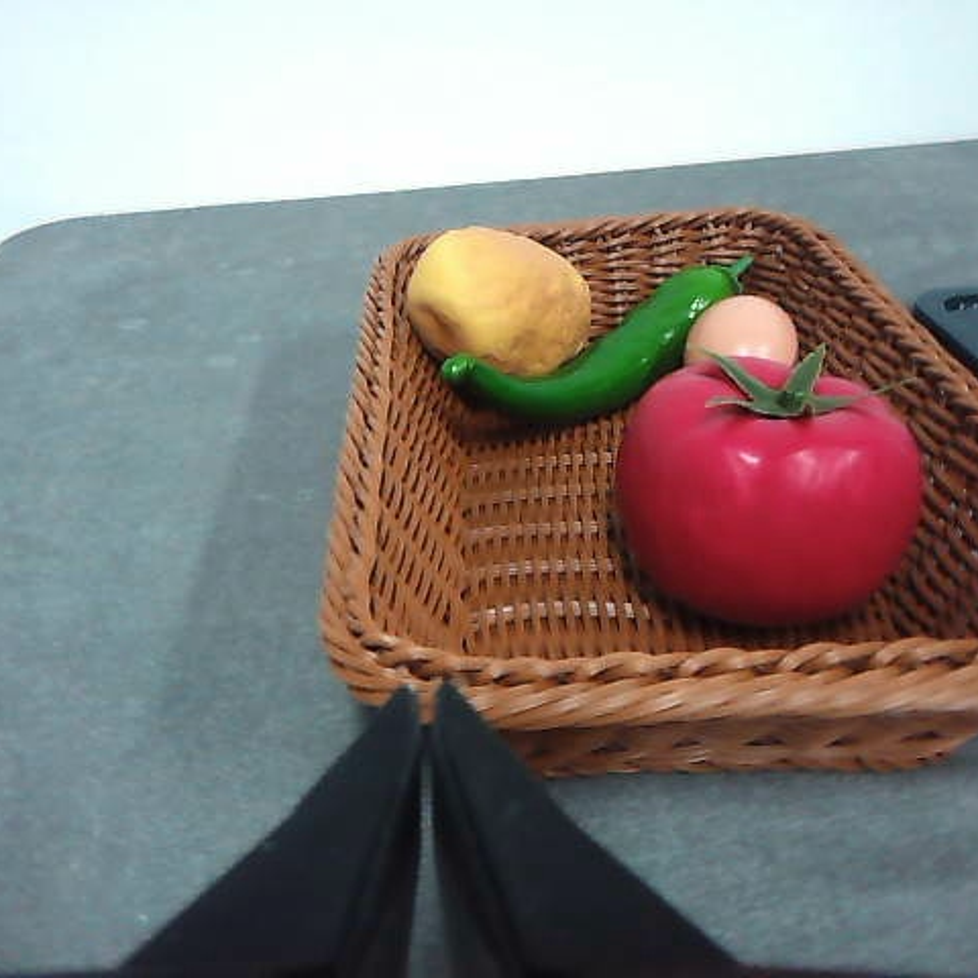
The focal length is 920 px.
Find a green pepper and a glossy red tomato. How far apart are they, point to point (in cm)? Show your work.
Green pepper: at (618, 367), depth: about 37.8 cm
Glossy red tomato: at (767, 520), depth: about 23.9 cm
Offset across the image: about 5.9 cm
Depth offset = 37.8 - 23.9 = 13.9 cm
Distance = sqrt(offset across the image^2 + depth offset^2) = sqrt(5.9^2 + 13.9^2) = 15.1 cm
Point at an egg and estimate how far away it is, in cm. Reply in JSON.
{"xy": [744, 324], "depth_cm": 36.4}
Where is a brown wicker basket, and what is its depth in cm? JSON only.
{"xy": [481, 575], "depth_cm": 31.1}
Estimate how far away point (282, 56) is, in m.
0.659
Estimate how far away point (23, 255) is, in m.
0.654
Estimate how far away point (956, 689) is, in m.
0.191
